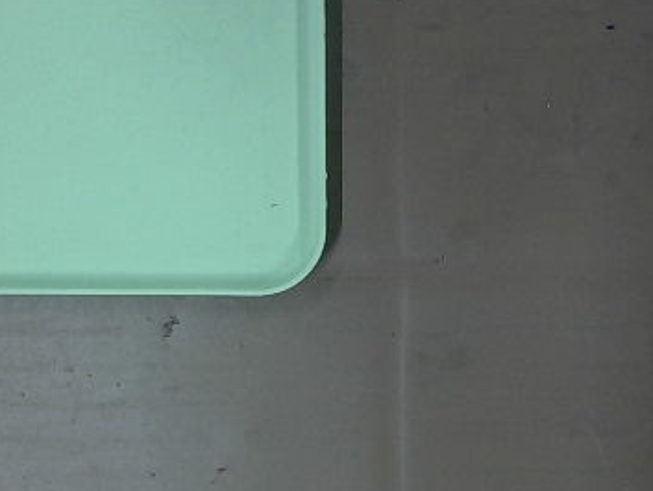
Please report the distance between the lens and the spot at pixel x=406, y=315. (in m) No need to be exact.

0.45

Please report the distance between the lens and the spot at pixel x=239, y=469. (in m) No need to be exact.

0.46

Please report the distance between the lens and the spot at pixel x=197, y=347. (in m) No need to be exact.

0.45

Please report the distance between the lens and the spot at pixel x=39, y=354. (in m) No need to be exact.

0.46

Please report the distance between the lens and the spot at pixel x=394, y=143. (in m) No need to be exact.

0.44

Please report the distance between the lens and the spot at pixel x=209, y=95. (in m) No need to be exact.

0.44

